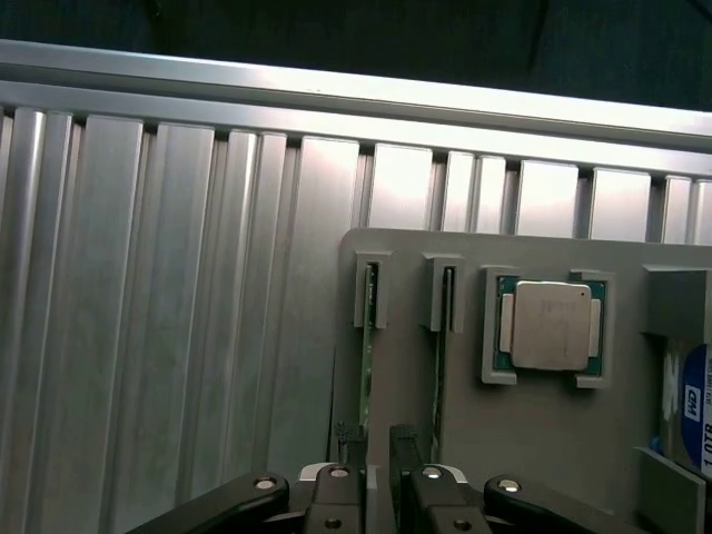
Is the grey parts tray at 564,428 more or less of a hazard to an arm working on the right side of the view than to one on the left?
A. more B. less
A

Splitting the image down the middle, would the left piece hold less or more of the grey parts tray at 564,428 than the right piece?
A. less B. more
A

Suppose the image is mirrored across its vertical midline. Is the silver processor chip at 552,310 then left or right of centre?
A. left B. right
A

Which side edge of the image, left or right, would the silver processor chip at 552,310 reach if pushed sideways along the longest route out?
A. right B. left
B

